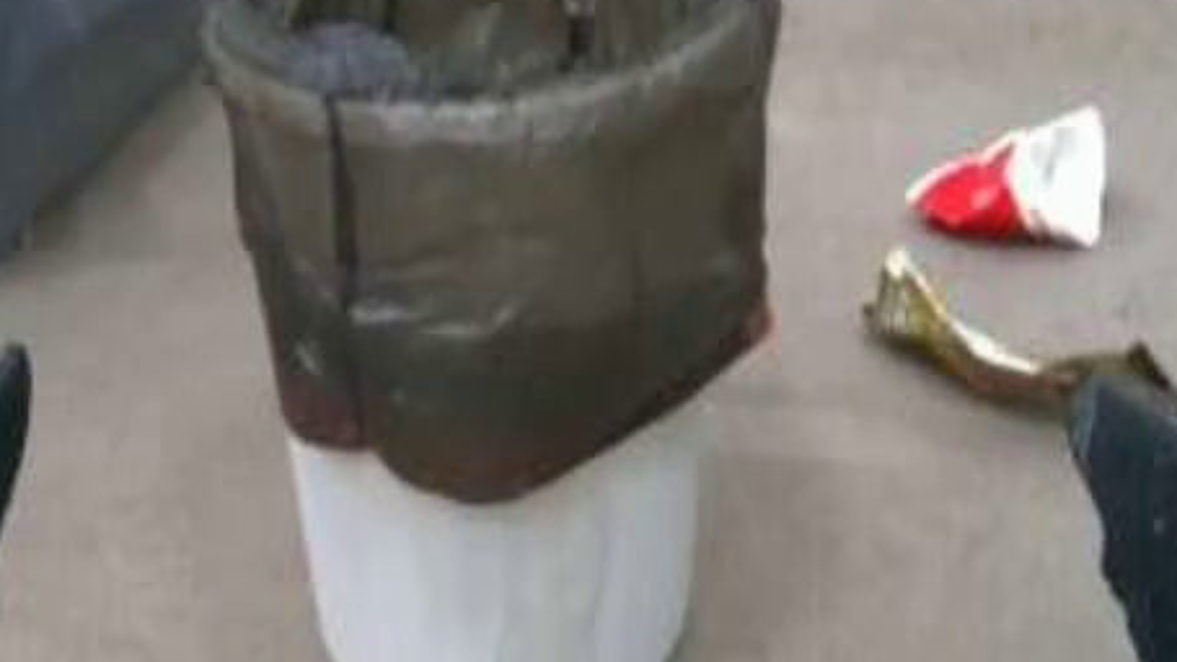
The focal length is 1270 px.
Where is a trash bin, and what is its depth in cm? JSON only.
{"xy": [482, 425], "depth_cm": 49.6}
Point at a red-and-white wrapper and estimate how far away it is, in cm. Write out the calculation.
Pixel: (1033, 184)
Edges: (945, 164), (1102, 178)
Size in pixels = √((1102 - 945)² + (178 - 164)²) = 158 px
Real size ≈ 11.3 cm
Distance = focal length × real size / size in pixels = 1270 × 11.3 / 158 = 90.8 cm
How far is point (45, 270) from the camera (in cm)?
102.3
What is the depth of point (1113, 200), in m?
0.954
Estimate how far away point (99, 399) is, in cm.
87.1
